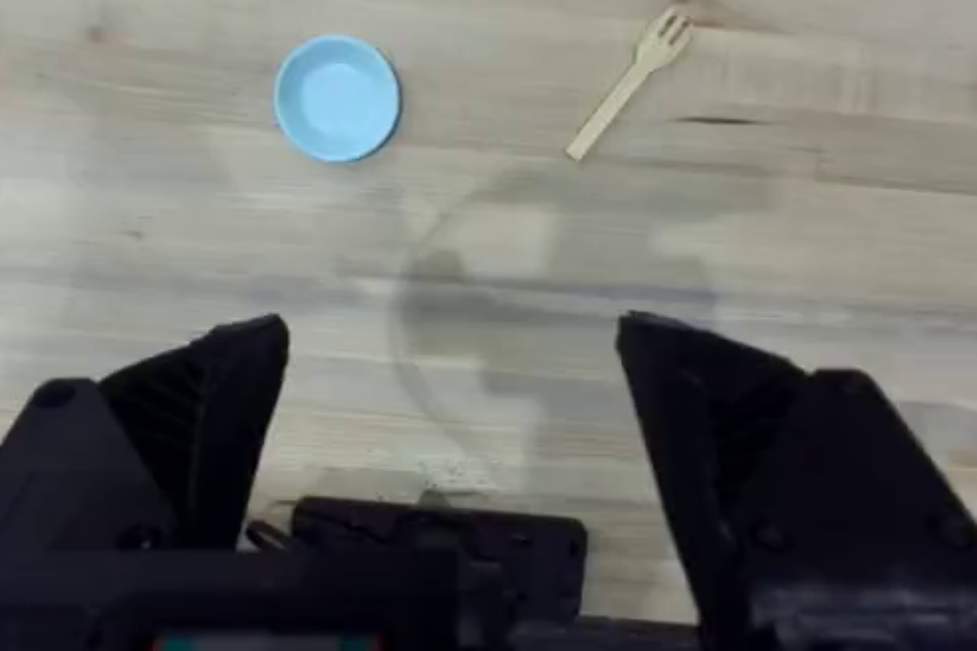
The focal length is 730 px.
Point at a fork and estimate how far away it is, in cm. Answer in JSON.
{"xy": [628, 88], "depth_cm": 46.7}
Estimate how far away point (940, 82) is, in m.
0.468
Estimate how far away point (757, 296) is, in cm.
48.3
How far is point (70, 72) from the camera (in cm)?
46.8
